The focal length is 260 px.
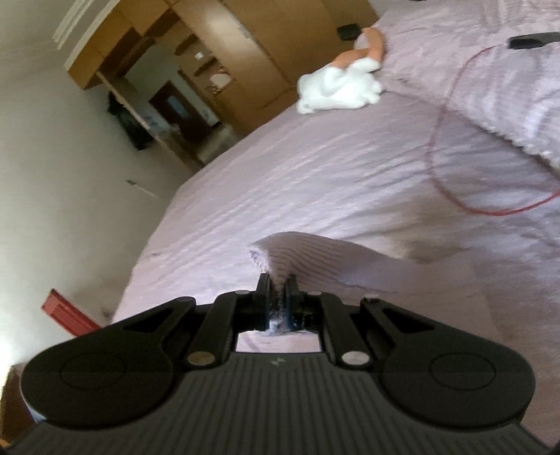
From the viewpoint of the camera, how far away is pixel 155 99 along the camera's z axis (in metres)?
3.064

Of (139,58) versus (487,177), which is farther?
(139,58)

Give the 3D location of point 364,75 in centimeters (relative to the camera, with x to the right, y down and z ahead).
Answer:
(29.0, -51.7, 78.7)

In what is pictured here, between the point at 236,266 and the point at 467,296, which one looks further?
the point at 236,266

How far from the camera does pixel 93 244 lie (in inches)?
70.73

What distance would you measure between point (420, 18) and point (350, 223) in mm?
849

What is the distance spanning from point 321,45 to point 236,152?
1.588 meters

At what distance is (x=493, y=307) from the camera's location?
0.225 meters

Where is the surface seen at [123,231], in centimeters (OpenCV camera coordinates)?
(-148.8, 9.5, 212.6)

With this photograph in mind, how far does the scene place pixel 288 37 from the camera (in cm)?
201.4

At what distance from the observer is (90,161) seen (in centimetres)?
203.8

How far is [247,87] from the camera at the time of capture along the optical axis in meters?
2.376

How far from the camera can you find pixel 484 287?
9.79 inches

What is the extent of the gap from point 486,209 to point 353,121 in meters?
0.559

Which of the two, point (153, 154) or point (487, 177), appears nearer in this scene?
point (487, 177)

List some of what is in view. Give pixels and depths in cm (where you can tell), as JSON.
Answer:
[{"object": "white-and-orange plush toy", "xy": [345, 86], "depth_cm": 80.4}, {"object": "looping red cable", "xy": [454, 198]}]

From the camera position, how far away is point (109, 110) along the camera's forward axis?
2382 mm

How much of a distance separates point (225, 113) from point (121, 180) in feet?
4.504
